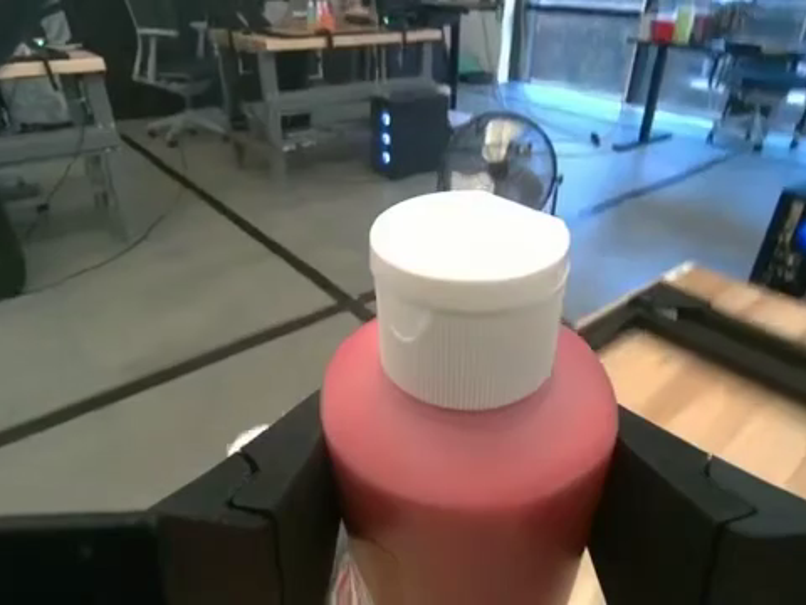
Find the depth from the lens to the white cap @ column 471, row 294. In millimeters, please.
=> 63 mm
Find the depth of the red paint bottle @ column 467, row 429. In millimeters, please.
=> 73 mm
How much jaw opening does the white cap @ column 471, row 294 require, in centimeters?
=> 2.4 cm
